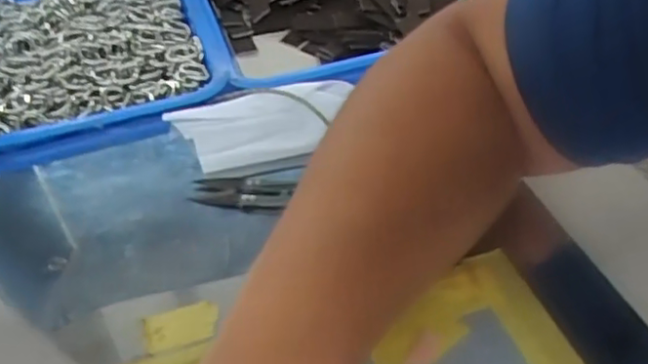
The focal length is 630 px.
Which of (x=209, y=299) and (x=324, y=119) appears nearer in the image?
(x=209, y=299)

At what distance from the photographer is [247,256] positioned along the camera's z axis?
0.373 metres

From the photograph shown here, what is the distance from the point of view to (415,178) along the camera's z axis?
0.290 m

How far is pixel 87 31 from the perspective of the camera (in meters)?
0.551

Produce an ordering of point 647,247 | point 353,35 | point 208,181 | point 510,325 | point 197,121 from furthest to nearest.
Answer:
point 353,35
point 197,121
point 208,181
point 647,247
point 510,325

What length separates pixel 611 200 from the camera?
392 mm

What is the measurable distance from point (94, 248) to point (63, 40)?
0.239m

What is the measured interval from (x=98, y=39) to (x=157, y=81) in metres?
0.079

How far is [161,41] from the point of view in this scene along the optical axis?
546mm

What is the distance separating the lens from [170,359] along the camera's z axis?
320 mm

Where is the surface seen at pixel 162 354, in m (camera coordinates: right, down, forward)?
(-0.084, 0.090, 0.322)

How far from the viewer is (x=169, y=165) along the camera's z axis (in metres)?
0.439

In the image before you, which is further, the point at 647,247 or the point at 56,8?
the point at 56,8

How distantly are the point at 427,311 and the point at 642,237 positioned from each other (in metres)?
0.149

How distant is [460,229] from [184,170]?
0.696 ft

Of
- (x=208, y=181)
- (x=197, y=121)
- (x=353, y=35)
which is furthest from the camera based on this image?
(x=353, y=35)

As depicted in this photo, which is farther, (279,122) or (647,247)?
(279,122)

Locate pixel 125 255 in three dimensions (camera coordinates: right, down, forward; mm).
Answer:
(-121, 45, 378)

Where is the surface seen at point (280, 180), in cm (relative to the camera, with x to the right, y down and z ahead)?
(-2.9, -0.1, 41.3)

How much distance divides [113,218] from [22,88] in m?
0.169

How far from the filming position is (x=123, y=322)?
33.5 centimetres

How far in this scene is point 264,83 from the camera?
0.489 metres

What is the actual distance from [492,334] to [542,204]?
0.344 feet
